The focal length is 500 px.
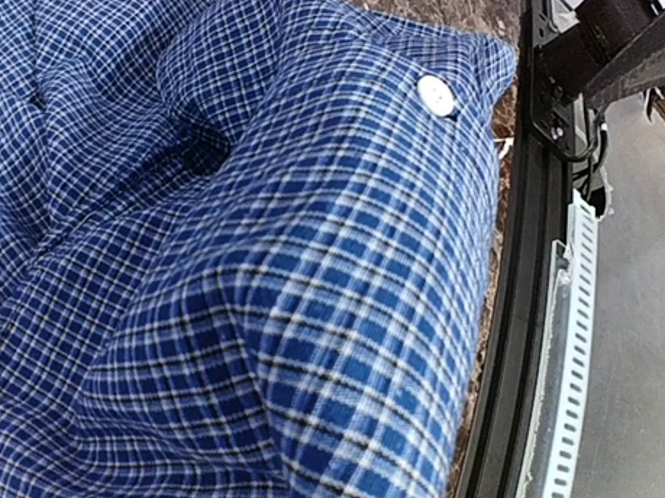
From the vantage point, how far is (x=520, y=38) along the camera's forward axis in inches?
18.50

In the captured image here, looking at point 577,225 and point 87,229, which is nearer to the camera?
point 87,229

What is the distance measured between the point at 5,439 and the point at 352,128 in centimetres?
14.1

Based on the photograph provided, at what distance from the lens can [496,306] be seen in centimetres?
33.2

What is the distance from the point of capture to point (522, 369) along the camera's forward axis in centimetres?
33.0

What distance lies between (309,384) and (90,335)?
0.354ft

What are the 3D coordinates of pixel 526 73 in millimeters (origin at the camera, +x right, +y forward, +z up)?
(190, 439, 170)

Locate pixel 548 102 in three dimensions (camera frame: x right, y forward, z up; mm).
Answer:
(209, 434, 140)

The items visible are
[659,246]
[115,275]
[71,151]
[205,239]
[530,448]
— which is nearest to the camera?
[205,239]

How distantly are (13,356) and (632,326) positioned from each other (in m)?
0.50

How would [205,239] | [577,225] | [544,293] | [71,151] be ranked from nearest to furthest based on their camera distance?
[205,239]
[71,151]
[544,293]
[577,225]

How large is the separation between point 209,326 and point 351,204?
3.5cm

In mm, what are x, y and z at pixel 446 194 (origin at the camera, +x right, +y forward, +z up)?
(26, 108, 12)

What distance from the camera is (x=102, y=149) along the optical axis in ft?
0.61

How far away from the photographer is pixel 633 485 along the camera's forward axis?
1.229 ft

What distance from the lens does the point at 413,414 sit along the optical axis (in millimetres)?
73

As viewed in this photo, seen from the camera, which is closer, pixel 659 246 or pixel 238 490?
pixel 238 490

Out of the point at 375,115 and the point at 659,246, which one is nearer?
the point at 375,115

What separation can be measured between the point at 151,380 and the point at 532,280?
322 mm

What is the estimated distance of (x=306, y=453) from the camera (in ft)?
0.22

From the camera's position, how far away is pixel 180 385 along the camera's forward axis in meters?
0.10

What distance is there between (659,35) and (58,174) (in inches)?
8.40

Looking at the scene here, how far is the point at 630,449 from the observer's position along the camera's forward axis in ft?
1.25
